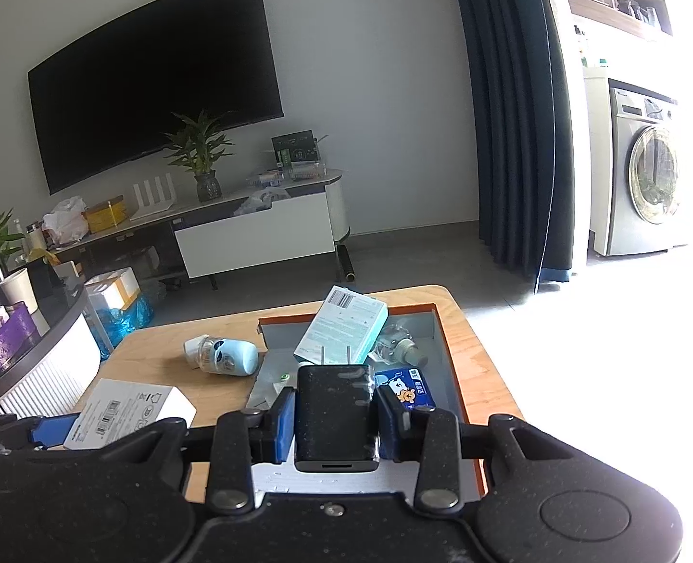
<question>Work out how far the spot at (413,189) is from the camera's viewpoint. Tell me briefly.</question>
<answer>Close to 1.61m.</answer>
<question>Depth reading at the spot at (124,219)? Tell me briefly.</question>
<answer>Estimated at 1.48m.</answer>
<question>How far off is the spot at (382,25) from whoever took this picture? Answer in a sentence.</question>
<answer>The depth is 1.27m.</answer>
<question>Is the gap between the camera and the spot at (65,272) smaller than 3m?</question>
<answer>yep</answer>
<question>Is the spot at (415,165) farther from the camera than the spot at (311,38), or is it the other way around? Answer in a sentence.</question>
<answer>The spot at (415,165) is the more distant one.</answer>
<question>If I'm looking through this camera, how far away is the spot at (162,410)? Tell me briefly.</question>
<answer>Approximately 0.16m.</answer>
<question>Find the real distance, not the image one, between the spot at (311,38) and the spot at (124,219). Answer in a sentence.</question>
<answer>That's roughly 1.20m.</answer>
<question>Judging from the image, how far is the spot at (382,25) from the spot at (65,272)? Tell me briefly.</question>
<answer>Close to 1.74m.</answer>
